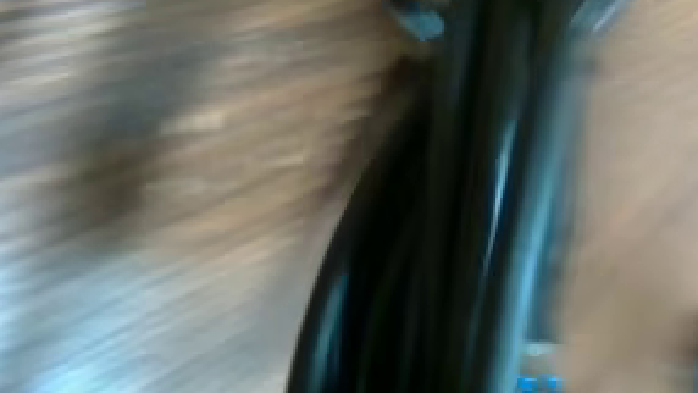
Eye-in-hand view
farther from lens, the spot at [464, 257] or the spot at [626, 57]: the spot at [626, 57]
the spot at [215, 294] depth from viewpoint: 15.2 cm
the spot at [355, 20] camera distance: 15.1 cm
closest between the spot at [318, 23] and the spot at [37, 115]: the spot at [37, 115]
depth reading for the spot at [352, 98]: 15.8 cm
